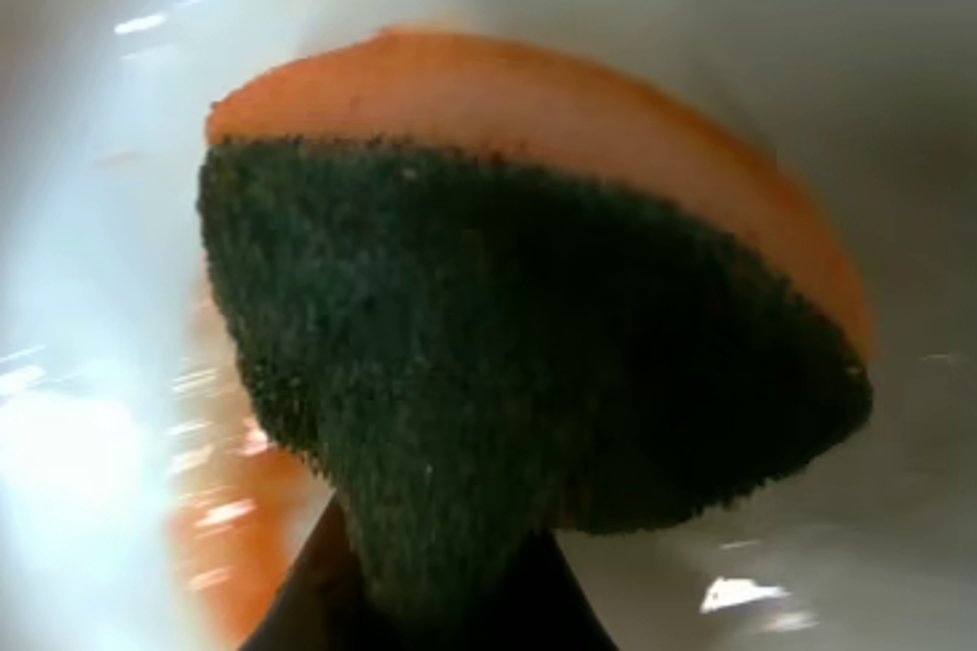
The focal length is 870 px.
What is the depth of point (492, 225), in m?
0.068
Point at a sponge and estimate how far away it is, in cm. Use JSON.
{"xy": [537, 292], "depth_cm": 6.9}
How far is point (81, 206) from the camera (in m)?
0.090
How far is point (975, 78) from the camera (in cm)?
8.4
